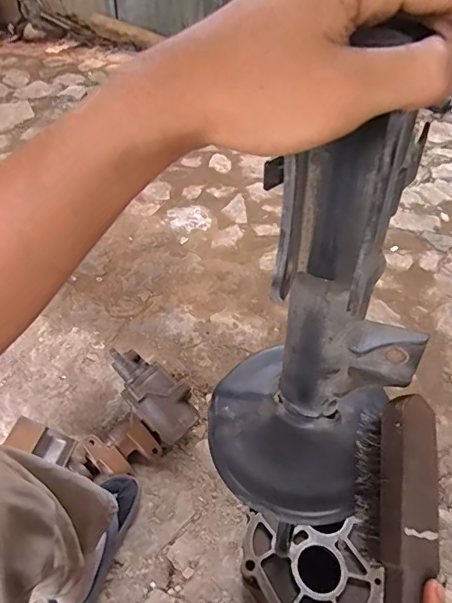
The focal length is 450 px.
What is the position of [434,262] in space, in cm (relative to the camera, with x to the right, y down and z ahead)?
(65.5, -11.9, 143.5)

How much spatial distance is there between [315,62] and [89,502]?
640 millimetres

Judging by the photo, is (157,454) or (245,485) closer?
(245,485)

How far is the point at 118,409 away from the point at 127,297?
14.75 inches

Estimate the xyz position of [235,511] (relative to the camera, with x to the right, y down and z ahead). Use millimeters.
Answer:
(18, 416, 871)

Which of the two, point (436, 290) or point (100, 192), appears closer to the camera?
point (100, 192)

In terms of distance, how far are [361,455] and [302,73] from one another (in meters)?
0.28

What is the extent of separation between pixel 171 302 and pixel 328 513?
990mm

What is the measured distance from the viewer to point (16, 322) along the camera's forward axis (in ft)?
0.67

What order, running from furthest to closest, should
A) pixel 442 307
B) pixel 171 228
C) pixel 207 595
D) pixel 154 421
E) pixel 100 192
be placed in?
pixel 171 228 > pixel 442 307 > pixel 154 421 > pixel 207 595 > pixel 100 192

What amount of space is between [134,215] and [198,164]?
0.41 metres

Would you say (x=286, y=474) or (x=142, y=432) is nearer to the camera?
(x=286, y=474)

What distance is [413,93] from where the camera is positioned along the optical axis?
0.16m

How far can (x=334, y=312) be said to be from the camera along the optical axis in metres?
0.29

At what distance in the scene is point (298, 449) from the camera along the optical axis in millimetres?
366

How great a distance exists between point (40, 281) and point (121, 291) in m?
1.14

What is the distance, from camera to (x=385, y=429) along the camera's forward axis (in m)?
0.33

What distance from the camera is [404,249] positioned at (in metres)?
1.47

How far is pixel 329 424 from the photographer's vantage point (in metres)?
0.37

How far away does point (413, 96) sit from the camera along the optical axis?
15.7cm

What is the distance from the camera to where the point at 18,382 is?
1068 mm

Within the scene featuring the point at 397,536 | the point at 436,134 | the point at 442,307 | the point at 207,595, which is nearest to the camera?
the point at 397,536

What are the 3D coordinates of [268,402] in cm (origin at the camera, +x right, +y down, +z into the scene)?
(3.7, 8.8, 38.7)
